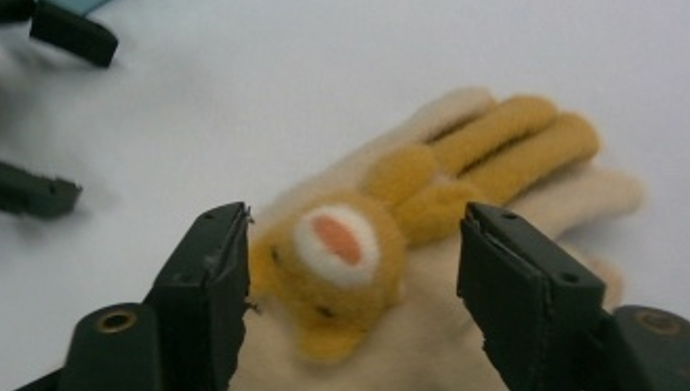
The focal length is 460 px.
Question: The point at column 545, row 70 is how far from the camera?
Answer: 21.9 cm

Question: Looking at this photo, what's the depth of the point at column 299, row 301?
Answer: 14.9 cm

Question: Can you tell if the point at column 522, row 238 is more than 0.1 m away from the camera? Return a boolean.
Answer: false

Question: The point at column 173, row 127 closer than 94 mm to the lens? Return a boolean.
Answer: false

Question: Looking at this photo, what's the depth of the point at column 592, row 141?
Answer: 17.2 cm

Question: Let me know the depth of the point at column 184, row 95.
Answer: 23.2 cm

